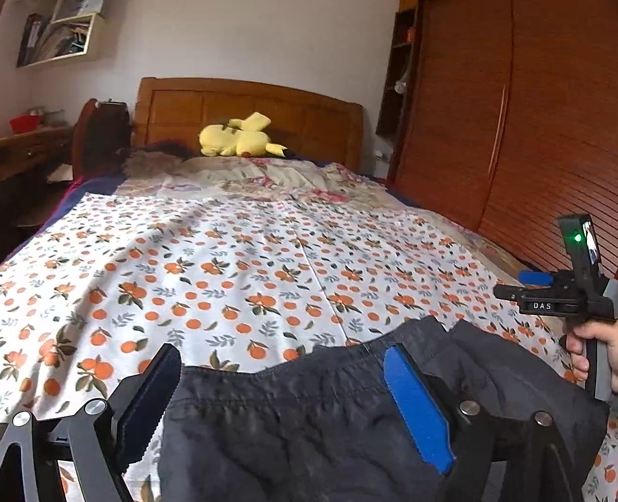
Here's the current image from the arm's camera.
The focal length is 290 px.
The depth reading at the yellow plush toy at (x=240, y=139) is 1523 millimetres.
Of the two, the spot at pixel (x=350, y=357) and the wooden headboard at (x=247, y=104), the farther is the wooden headboard at (x=247, y=104).
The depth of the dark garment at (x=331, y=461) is 202 millimetres.
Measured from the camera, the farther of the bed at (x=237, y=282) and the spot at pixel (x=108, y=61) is the spot at pixel (x=108, y=61).
